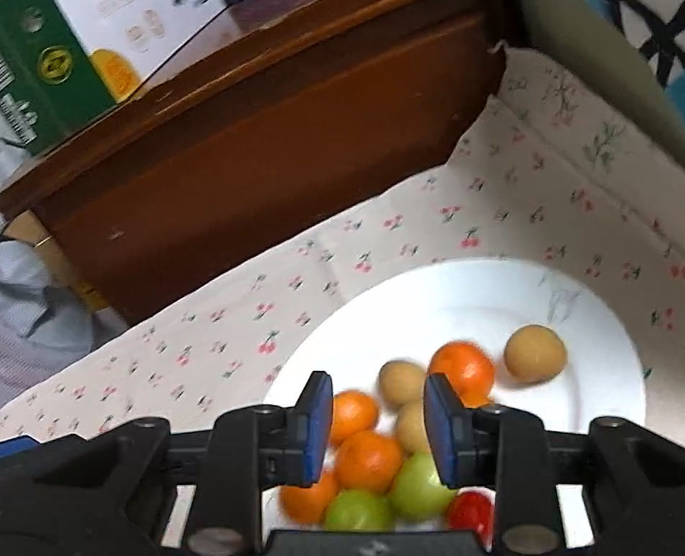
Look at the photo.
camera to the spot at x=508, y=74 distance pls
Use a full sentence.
The spot at x=508, y=74 appears at a camera distance of 360 mm.
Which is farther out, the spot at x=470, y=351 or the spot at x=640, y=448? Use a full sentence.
Between the spot at x=470, y=351 and the spot at x=640, y=448, the object deeper in the scene is the spot at x=470, y=351.
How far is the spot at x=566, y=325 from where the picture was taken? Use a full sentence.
From the viewpoint of this photo, the spot at x=566, y=325 is 253 mm away.
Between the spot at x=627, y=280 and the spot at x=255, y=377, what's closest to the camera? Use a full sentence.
Checking the spot at x=627, y=280 against the spot at x=255, y=377, the one with less depth is the spot at x=627, y=280.
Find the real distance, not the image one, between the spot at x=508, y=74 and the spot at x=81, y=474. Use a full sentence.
The distance from the spot at x=508, y=74 to the spot at x=81, y=474 is 375 mm.
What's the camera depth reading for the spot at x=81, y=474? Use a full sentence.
The spot at x=81, y=474 has a depth from the camera of 76 mm.
